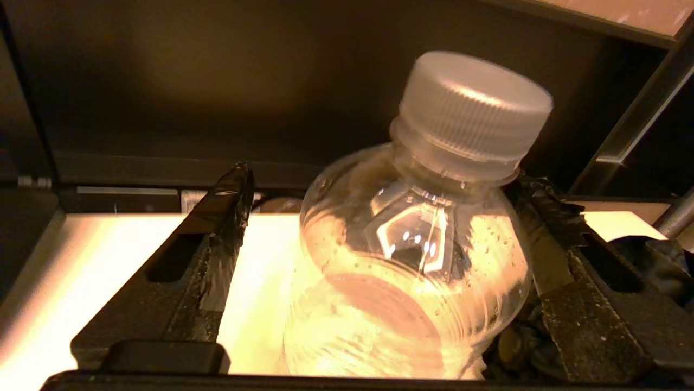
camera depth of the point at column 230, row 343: 21.8 centimeters.
